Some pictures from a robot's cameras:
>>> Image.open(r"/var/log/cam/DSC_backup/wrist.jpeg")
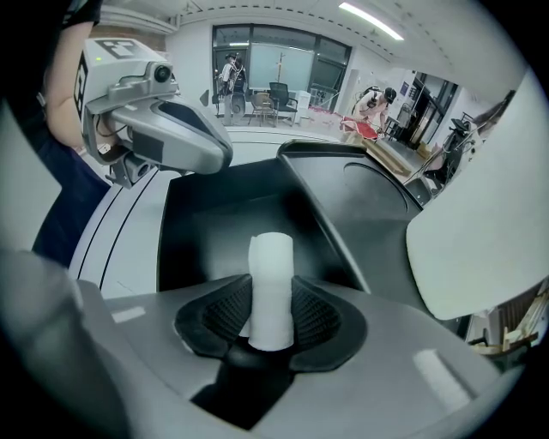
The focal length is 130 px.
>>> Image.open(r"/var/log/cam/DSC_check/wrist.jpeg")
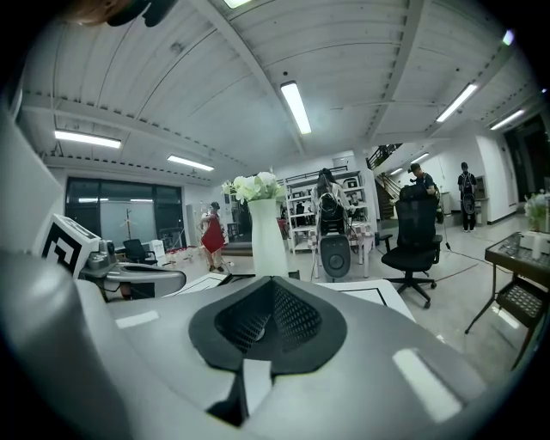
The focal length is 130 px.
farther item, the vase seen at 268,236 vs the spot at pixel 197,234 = The spot at pixel 197,234
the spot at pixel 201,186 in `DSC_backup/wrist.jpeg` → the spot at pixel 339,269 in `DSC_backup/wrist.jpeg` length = 139 mm
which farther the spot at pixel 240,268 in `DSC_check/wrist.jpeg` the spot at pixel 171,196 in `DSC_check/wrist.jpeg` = The spot at pixel 171,196 in `DSC_check/wrist.jpeg`
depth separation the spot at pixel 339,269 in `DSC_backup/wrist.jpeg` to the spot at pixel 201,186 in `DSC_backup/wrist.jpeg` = 51 mm
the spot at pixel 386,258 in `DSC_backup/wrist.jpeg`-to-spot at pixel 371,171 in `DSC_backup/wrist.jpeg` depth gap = 64 mm
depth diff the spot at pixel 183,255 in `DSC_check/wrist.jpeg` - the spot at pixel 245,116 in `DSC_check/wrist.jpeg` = 1146 mm
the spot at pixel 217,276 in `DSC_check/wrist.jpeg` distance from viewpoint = 580 mm
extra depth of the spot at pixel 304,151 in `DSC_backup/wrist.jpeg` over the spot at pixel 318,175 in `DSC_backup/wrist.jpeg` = 21 mm
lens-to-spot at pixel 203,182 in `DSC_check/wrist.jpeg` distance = 4528 mm
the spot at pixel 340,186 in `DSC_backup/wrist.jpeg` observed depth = 104 mm
